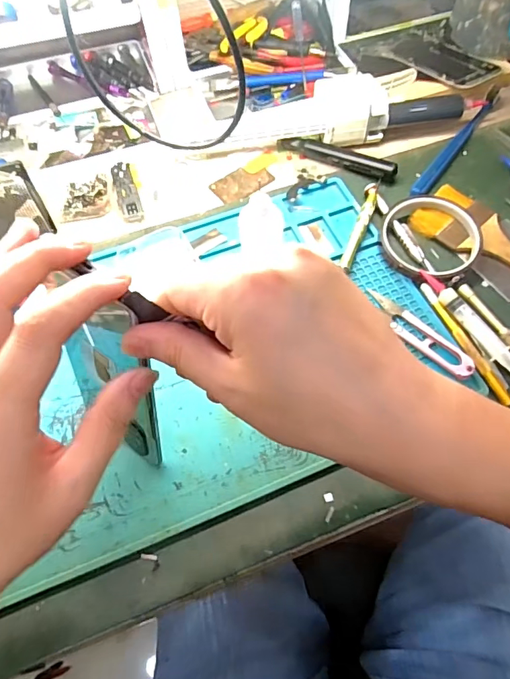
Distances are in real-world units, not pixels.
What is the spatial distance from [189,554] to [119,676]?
0.81 meters

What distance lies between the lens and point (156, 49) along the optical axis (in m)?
0.49

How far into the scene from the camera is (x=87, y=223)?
444mm

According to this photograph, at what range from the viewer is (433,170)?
0.45 metres

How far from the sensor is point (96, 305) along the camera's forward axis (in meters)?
0.20

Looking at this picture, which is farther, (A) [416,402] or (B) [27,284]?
(B) [27,284]

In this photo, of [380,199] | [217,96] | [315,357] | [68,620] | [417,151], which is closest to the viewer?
[315,357]

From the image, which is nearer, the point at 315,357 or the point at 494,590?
the point at 315,357

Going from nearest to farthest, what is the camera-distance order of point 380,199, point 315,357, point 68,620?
point 315,357 < point 68,620 < point 380,199

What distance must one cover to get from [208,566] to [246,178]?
1.149ft

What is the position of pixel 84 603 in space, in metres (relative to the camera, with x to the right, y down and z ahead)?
(-0.105, 0.163, 0.293)

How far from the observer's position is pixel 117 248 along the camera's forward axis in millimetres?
403

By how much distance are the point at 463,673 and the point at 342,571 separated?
0.19 m

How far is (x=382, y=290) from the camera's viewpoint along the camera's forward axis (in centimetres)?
39.3

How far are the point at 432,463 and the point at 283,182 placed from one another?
35.1cm

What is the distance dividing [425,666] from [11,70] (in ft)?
2.63

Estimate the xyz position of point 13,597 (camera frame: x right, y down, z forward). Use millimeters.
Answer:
(-147, 157, 289)

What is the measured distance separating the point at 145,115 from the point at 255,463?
40.0cm

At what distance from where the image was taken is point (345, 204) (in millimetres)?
433

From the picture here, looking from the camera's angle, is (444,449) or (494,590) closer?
(444,449)

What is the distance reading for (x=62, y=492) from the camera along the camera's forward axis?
19.9cm

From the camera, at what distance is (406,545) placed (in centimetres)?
56.7

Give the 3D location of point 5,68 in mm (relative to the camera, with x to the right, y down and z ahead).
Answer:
(-302, -328, 545)
